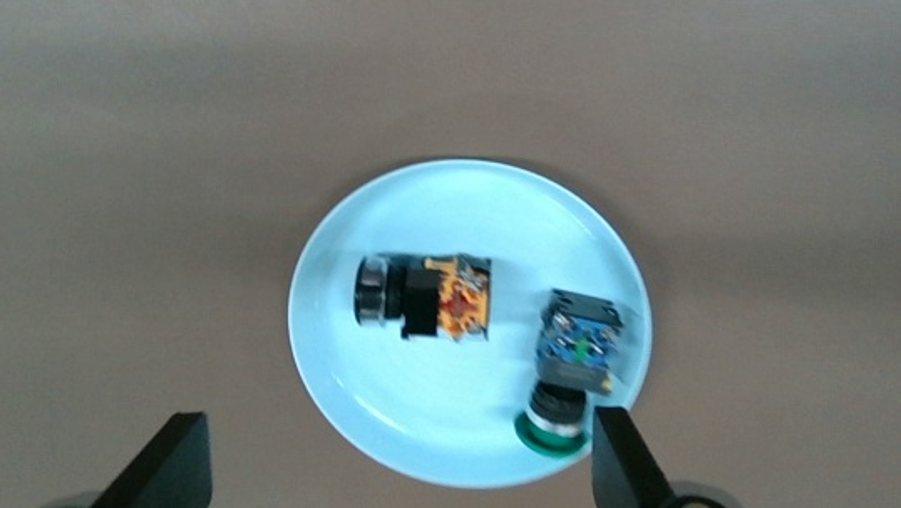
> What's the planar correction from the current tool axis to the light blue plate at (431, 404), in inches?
0.1 inches right; 3.2 inches down
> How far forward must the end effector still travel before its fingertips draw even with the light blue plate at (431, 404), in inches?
about 7.5 inches
